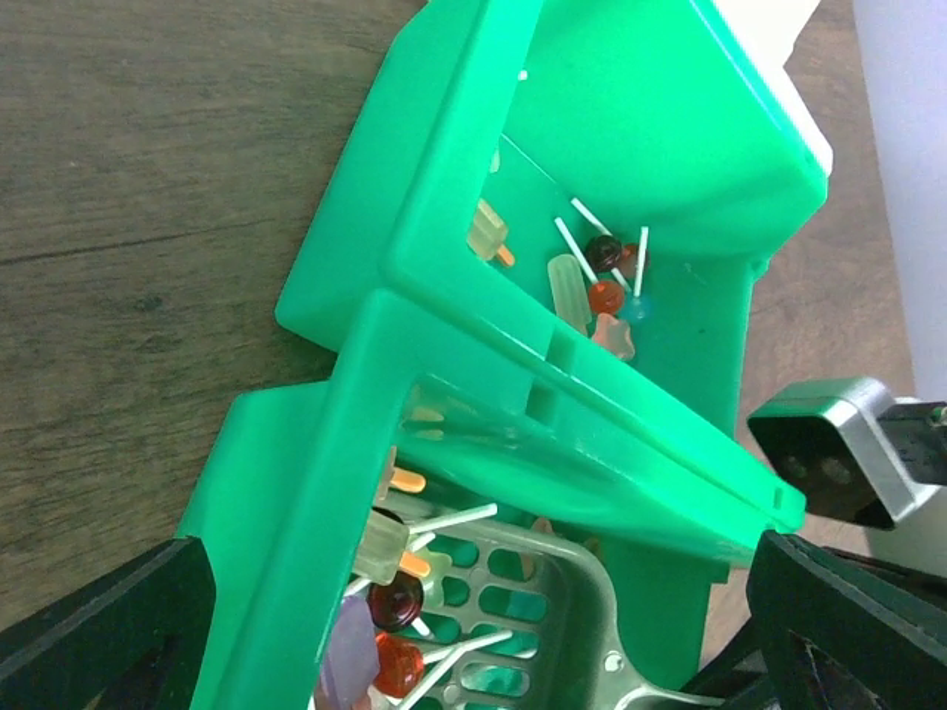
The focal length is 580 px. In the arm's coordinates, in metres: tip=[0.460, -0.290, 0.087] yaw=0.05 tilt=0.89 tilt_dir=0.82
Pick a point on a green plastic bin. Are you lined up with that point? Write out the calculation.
Green plastic bin: at (645, 114)
Where the gripper would land if it went straight down: (296, 526)
Gap right in the picture ≈ 0.092 m
Gap up in the picture ≈ 0.128 m
Picture right, in the arm's axes = (cos(yaw), sin(yaw)) = (cos(0.05), sin(0.05)) = (0.999, 0.050)
Picture up, in the arm's axes = (-sin(yaw), cos(yaw)) = (-0.050, 0.999)
Move = gap right × picture right + gap up × picture up = 0.092 × (0.999, 0.050) + 0.128 × (-0.050, 0.999) = (0.086, 0.132) m
New position = tip + move = (0.460, -0.290) + (0.086, 0.132) = (0.546, -0.158) m
Length of the move = √(0.086² + 0.132²) = 0.158 m
Lined up (within 0.02 m)? 0.158 ≥ 0.02, so no
